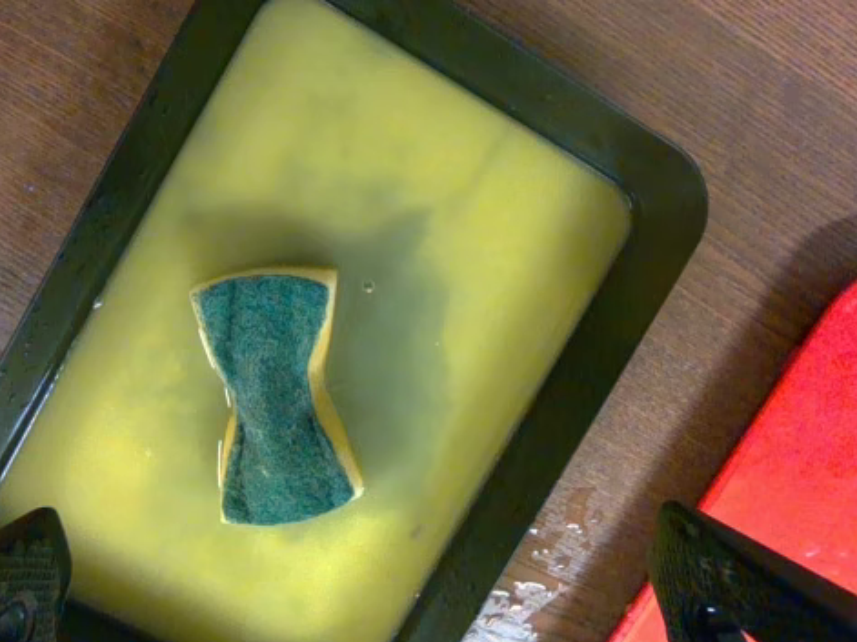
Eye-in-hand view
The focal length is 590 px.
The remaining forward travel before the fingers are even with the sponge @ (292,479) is 4 inches.
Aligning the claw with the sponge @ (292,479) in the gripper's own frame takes 1 inch to the left and 3 inches down.
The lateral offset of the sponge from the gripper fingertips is 1 inch to the left.
